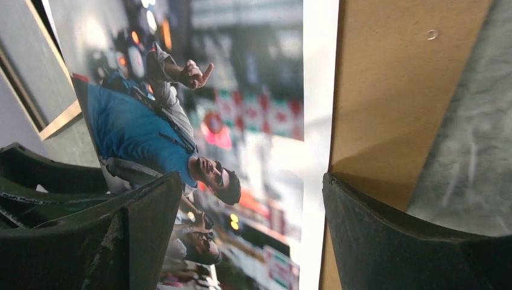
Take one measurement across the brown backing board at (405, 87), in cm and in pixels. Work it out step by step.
Physical size: about 5.0 cm
Edge pixels: (339, 60), (447, 105)
Apparent size = sqrt((447 - 339)^2 + (105 - 60)^2) = 117 px
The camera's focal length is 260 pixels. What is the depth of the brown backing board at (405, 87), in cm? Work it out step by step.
Depth = focal length * physical size / apparent size = 260 * 5.0 / 117 = 11.1 cm
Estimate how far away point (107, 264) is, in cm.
7.7
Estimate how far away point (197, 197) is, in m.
0.25
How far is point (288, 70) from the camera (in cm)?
14.1
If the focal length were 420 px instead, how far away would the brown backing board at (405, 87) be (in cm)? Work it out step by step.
Depth = focal length * physical size / apparent size = 420 * 5.0 / 117 = 17.9 cm
